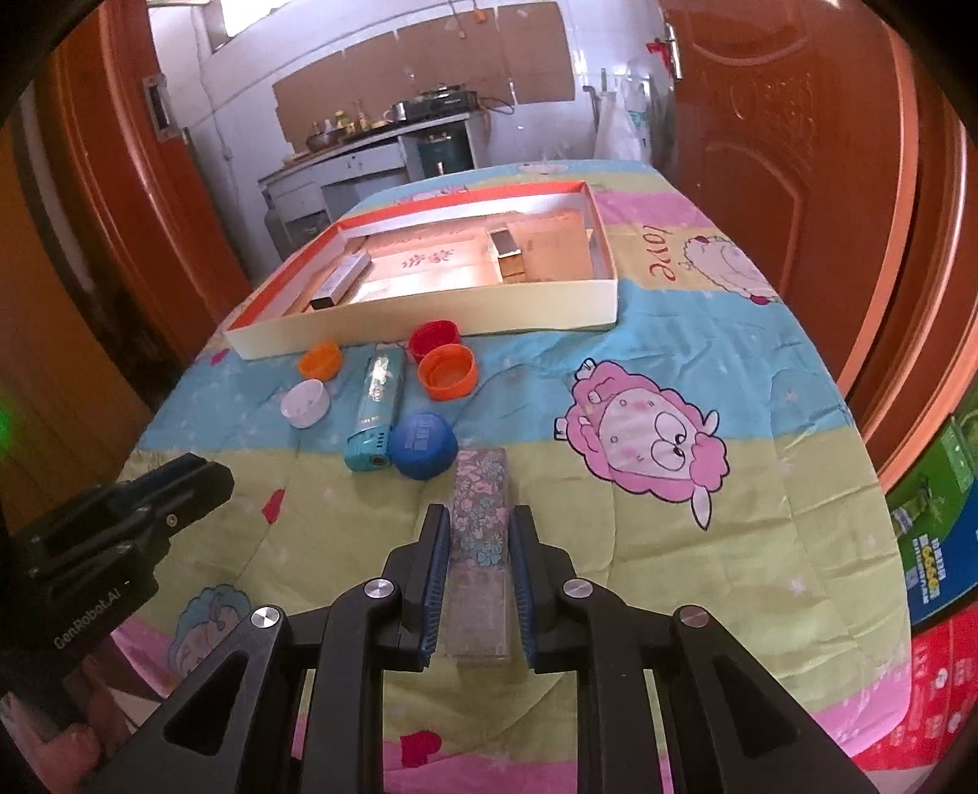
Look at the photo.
i wonder if the orange cap at (446, 373) is wider than 0.5 inches Answer: yep
